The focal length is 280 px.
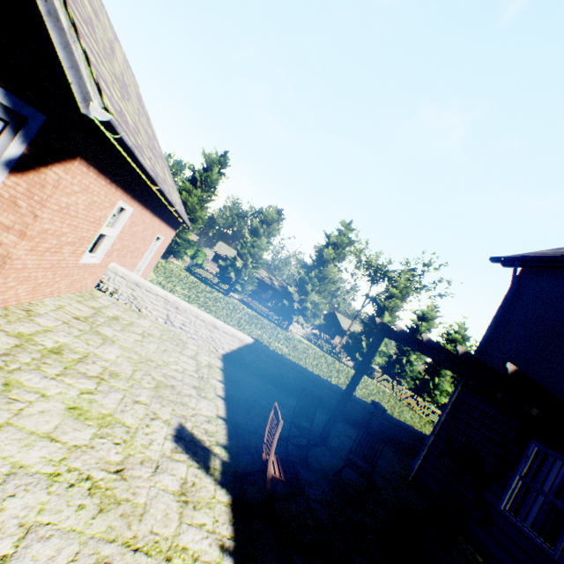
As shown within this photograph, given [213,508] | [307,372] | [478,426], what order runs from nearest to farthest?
[213,508] → [478,426] → [307,372]

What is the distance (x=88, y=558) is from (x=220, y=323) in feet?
21.7

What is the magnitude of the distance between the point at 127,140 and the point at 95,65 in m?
0.93

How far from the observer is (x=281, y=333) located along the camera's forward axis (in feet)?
79.6

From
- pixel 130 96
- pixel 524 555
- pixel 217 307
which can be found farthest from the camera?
pixel 217 307

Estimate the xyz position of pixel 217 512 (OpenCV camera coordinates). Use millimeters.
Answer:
(-709, 2522, 3086)

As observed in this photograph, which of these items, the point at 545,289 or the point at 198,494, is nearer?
the point at 198,494

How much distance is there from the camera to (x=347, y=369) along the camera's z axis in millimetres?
27734

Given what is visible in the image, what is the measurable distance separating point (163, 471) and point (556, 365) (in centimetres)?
803

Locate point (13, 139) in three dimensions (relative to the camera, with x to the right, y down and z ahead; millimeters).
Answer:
(-3743, -1985, 3934)

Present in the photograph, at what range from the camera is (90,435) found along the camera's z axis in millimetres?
3090

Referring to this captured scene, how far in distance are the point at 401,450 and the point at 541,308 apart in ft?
21.2

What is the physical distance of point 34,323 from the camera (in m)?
4.52

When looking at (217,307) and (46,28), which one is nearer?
(46,28)

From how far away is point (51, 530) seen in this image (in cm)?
209

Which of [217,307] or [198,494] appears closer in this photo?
[198,494]

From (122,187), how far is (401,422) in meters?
11.4

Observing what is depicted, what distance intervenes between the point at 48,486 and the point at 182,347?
4962 mm

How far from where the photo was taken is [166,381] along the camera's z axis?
517 cm

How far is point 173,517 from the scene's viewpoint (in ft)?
8.98

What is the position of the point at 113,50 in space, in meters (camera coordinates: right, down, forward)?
(-4.28, -5.86, 7.15)

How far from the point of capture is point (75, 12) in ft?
12.1

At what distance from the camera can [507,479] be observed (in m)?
5.93
